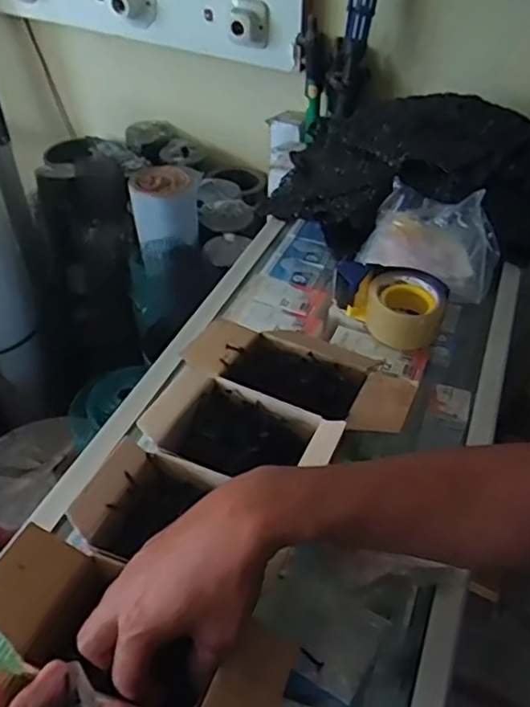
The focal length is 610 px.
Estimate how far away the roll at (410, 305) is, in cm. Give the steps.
Endpoints: (366, 306), (446, 306)
Physical size ≈ 10.3 cm
Apparent size = 446 - 366 = 80 px
Distance = focal length × physical size / apparent size = 610 × 10.3 / 80 = 78.5 cm
